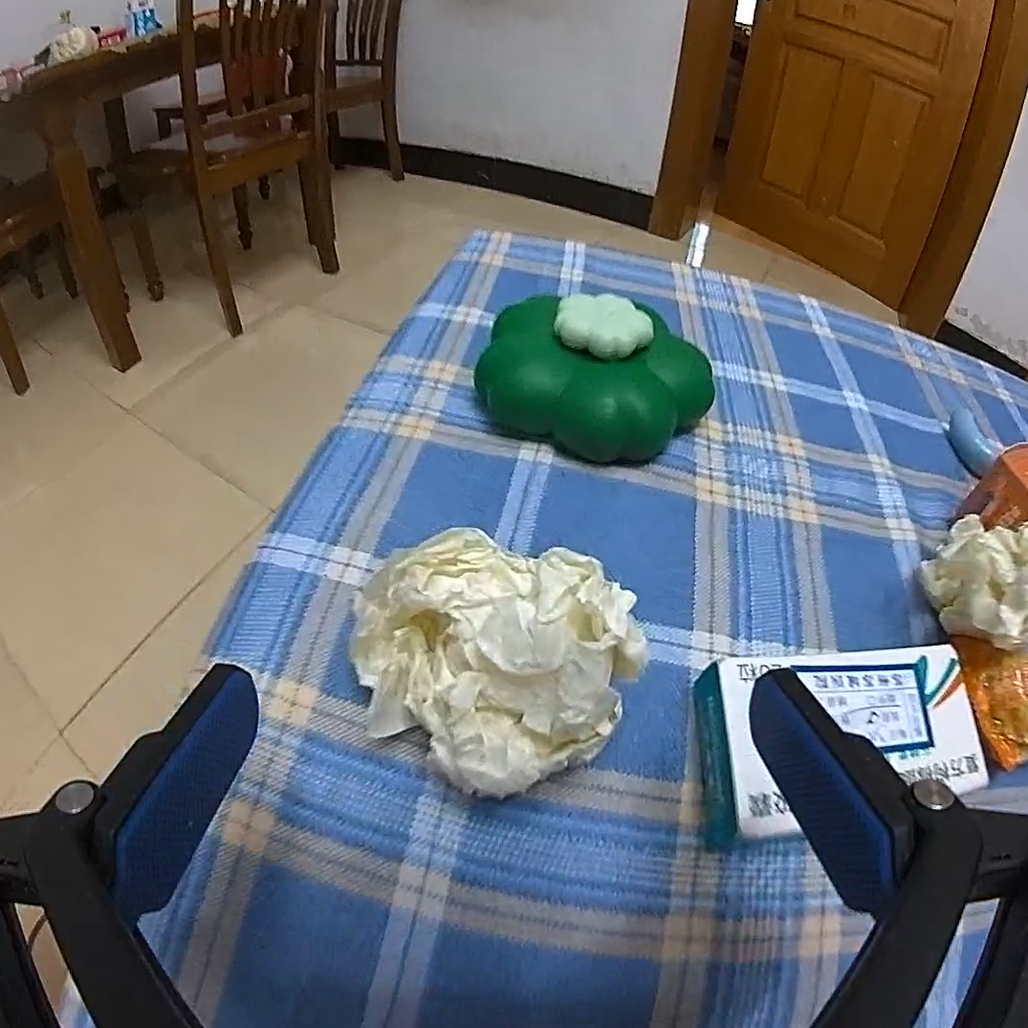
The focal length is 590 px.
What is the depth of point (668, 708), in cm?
15.4
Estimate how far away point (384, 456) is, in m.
0.21
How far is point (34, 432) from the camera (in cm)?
101.4
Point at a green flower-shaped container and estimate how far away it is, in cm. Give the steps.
Location: (537, 388)
Edge pixels: (492, 339), (703, 414)
Apparent span = sqrt((703 - 492)^2 + (414 - 339)^2) = 224 px
True span: about 8.7 cm
Distance = focal length * true span / apparent span = 590 * 8.7 / 224 = 22.9 cm
